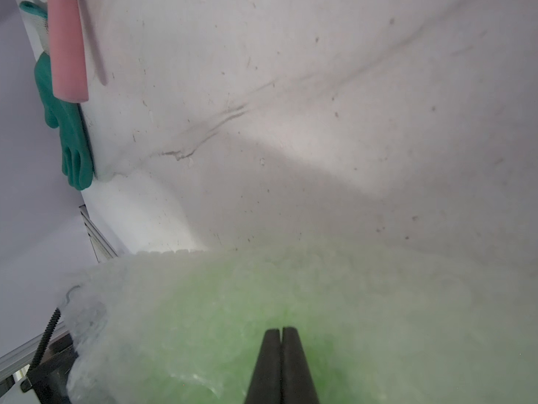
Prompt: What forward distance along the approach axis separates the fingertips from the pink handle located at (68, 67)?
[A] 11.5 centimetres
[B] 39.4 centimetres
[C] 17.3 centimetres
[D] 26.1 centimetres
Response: [C]

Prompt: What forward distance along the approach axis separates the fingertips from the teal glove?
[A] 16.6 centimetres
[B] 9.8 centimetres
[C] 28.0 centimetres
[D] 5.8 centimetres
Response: [C]

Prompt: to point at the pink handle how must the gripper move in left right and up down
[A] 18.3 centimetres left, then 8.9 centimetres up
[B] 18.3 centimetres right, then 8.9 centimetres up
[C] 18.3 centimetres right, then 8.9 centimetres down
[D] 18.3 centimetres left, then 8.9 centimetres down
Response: [A]

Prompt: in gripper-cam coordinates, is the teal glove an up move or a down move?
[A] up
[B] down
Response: [A]

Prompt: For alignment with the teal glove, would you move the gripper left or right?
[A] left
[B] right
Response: [A]

